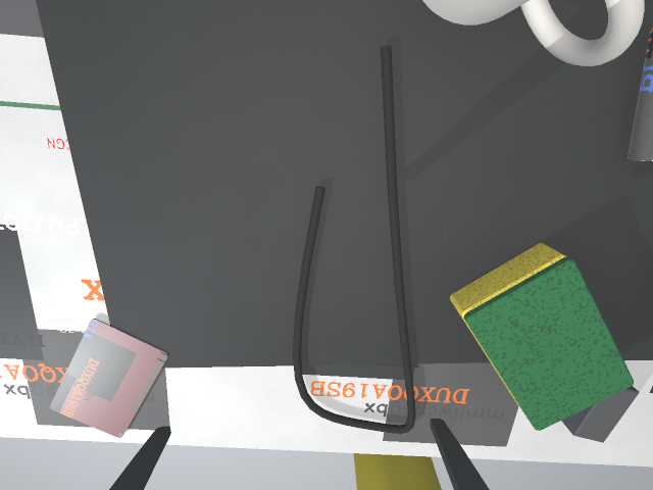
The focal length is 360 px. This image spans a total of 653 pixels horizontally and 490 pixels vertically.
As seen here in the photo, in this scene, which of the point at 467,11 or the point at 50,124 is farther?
the point at 50,124

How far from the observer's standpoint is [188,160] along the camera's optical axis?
0.204 m

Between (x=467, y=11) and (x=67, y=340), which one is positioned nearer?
(x=467, y=11)

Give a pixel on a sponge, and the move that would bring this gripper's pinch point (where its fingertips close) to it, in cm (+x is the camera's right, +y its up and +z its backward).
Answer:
[544, 335], offset (13.6, 2.3, -5.8)

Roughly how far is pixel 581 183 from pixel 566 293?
6.6 cm

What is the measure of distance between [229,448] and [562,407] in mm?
1203

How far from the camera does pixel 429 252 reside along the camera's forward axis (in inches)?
8.82

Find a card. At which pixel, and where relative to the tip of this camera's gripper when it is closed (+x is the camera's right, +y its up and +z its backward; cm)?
(108, 379), offset (-14.0, -1.8, -10.0)

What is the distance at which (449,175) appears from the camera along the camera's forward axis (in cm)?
20.9

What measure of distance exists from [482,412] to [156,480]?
135.4 centimetres

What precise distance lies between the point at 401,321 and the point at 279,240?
0.094 meters

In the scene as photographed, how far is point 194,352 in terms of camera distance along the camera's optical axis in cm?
24.5

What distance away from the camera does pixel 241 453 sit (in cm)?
119.0

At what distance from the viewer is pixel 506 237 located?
222 millimetres

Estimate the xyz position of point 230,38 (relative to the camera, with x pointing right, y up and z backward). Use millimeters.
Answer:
(-49, 105, -185)

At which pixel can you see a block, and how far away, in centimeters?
[601, 417], 25.0 centimeters

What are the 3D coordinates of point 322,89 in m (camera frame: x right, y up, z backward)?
(-0.002, 0.083, -0.193)

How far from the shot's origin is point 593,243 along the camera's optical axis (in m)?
0.224

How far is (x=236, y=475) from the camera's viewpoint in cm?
122.1
